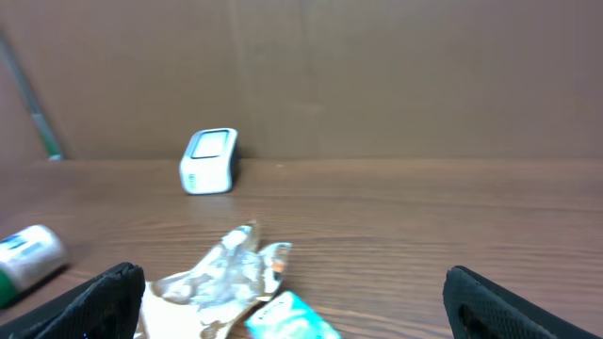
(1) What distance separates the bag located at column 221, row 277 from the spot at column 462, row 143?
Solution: 47.4 centimeters
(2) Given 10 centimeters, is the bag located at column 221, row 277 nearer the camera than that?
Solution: No
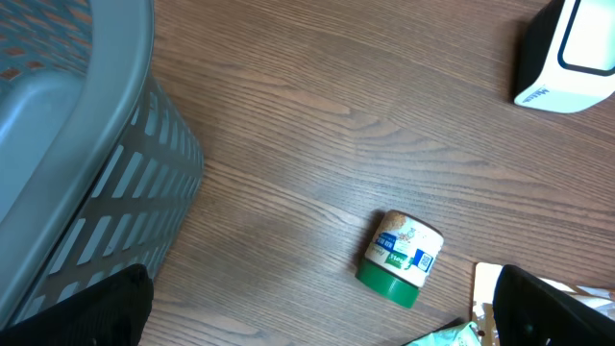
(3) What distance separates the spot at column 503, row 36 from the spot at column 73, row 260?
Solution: 50.9 centimeters
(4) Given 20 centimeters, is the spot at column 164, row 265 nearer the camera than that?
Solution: No
